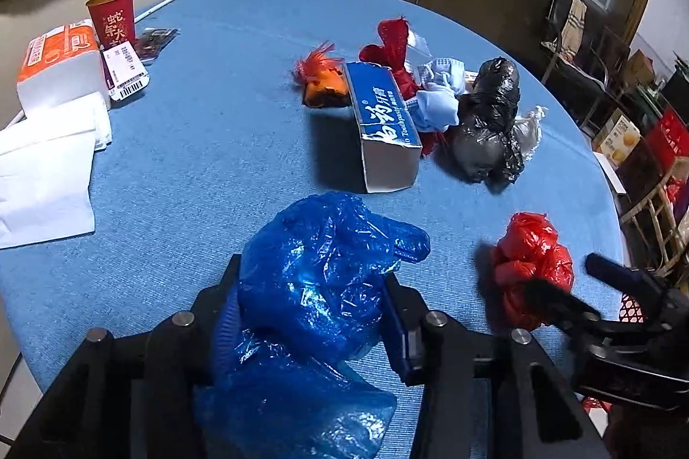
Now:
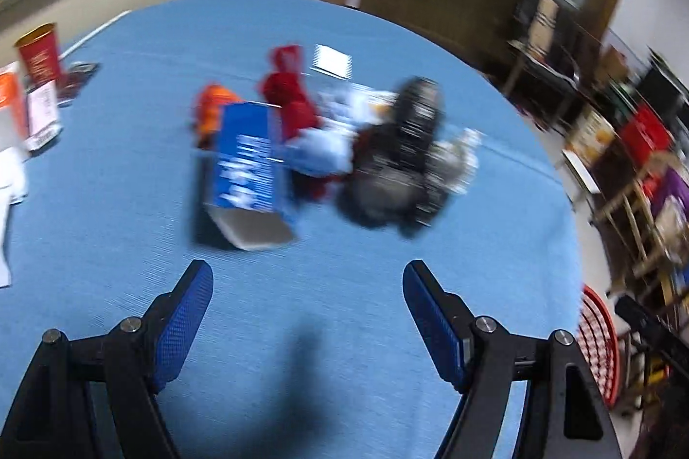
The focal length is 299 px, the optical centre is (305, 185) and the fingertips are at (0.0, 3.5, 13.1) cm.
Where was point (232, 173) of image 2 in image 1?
[379, 116]
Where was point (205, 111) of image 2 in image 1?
[314, 71]
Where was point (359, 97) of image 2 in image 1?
[455, 68]
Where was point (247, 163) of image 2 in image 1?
[387, 109]
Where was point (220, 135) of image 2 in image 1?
[354, 87]
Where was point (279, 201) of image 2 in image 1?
[417, 144]
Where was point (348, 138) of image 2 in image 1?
[456, 100]
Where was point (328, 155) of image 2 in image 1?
[447, 111]
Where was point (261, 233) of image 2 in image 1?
[393, 176]
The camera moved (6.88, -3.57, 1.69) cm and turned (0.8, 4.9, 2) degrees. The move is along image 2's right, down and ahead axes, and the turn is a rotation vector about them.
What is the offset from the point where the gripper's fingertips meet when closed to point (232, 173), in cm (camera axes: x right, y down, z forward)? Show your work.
Match in image 1: (379, 116)
Lens distortion: small
Corrected for the turn = (379, 116) rotated by (-0.8, -4.9, -2) degrees = (350, 119)
Parallax in x = 350 - 232 = 118 px
Pixels from centre = 350 - 305 = 45 px
Depth = (focal length * move right - pixels from centre * move ahead) / parallax = (299 * 6.88 - 45 * 1.69) / 118 = (2057.12 - 76.05) / 118 = 1981.07 / 118 = 16.8 cm
Right of the camera = (x - centre x) * depth / focal length = (232 - 305) * 16.8 / 299 = -4.1 cm
Down from the camera = (y - centre y) * depth / focal length = (173 - 185) * 16.8 / 299 = -0.7 cm
Offset = (right, down, depth) - fingertips = (-4.1, -0.7, 16.8) - (0.0, 3.5, 13.1) = (-4.1, -4.2, 3.7) cm
Between the fingers? no
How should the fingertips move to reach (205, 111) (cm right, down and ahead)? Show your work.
Match in image 1: (314, 71)
Lens distortion: too large to triangulate
Estimated depth ~ 24.8 cm
Right of the camera ~ -8.8 cm
Down from the camera ~ -6.6 cm
Offset = (right, down, depth) - fingertips = (-8.8, -6.6, 24.8) - (0.0, 3.5, 13.1) = (-8.8, -10.1, 11.7) cm
Between the fingers? no
